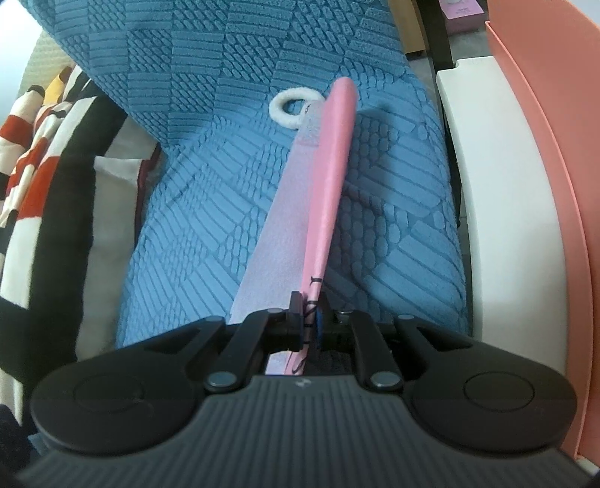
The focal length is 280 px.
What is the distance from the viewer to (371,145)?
0.199 m

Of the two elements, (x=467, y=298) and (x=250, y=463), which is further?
(x=467, y=298)

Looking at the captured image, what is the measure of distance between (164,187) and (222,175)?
0.111 meters

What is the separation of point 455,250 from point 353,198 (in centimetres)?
7.8

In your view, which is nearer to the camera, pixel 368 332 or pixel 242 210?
pixel 368 332

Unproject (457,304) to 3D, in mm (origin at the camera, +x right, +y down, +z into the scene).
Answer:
(87, 40, 136)

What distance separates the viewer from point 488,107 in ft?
0.538

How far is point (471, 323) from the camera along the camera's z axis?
0.460 feet

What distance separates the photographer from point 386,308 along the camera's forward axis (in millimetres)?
152

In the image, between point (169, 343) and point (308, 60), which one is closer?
point (169, 343)

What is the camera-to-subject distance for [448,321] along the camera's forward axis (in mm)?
133

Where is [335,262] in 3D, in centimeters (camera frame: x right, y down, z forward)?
(2.1, 1.8, 17.8)

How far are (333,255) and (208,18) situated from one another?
0.247 metres

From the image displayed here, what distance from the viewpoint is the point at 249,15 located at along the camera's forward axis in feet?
0.632

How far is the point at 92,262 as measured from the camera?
276 mm

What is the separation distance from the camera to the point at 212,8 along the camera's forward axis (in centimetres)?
18.4

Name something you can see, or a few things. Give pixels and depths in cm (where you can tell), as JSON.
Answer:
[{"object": "coral box", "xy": [543, 149]}, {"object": "cream box wall", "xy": [503, 195], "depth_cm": 14.1}]

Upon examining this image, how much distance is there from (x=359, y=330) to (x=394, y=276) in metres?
0.083
